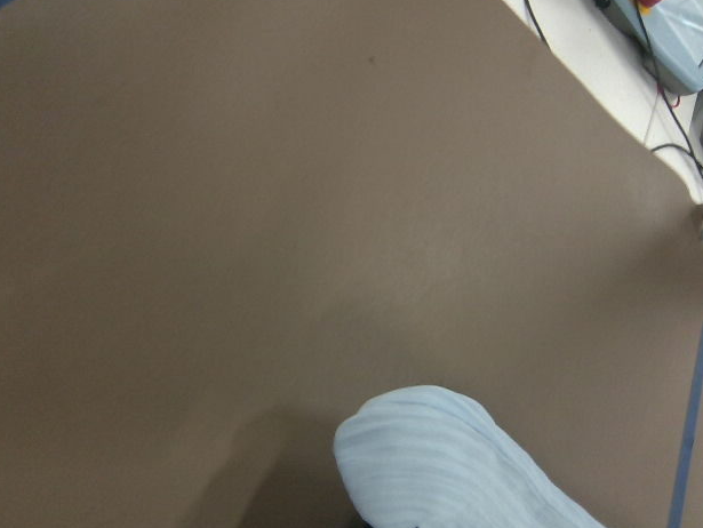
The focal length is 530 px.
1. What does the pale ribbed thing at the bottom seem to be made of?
Possibly fabric or soft rubber
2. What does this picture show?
It shows a mostly bare brown surface with a pale, rounded, ribbed object at the bottom and some cables in the top right corner.
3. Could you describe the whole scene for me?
A plain brown surface fills most of the view, with a pale blue-white, ribbed object reaching in from the bottom edge. In the top right corner there is a white area with dark cables and part of a light blue-grey object. A blue strip runs along the right side.
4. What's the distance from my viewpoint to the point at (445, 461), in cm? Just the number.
19.1
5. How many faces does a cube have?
A cube has six faces.
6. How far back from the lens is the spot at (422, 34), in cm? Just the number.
28.8
